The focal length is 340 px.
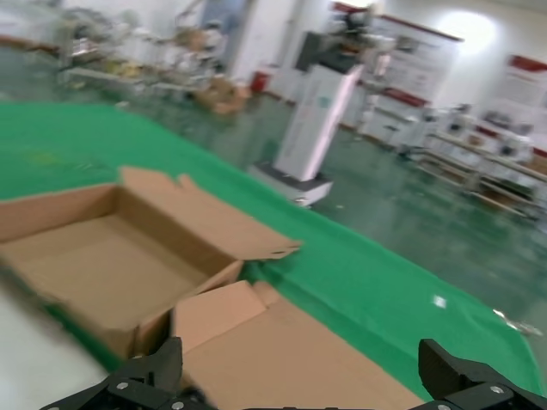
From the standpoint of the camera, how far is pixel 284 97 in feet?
20.735

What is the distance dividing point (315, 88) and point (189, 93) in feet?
10.558

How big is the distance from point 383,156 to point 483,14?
2.600 m

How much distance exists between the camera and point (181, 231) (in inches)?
19.44

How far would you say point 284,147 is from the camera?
2.578m

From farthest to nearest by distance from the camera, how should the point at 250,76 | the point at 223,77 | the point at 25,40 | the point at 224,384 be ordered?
the point at 250,76, the point at 223,77, the point at 25,40, the point at 224,384

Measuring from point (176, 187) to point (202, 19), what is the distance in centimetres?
562.0

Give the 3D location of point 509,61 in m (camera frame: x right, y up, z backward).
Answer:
(3.669, 2.234, -5.176)

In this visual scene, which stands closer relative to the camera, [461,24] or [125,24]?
[125,24]

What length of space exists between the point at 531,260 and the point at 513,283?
96.8 centimetres

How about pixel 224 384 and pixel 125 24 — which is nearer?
pixel 224 384

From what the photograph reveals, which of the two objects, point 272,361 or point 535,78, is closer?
point 272,361

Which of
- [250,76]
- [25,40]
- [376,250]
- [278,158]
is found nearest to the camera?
[376,250]

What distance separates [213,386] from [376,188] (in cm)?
401.9

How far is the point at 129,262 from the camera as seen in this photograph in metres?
0.453

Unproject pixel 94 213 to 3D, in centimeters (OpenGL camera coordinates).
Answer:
(-27.1, -1.3, -50.6)

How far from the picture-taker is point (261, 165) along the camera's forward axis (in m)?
2.634

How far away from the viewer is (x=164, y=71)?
503.6cm

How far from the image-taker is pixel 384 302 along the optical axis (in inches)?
22.89

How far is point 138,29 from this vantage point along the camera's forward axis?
4.328m

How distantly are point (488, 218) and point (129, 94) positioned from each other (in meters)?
4.967

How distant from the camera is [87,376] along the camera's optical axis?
308mm

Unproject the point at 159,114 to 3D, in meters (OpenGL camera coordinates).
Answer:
(-1.320, 1.047, -3.900)
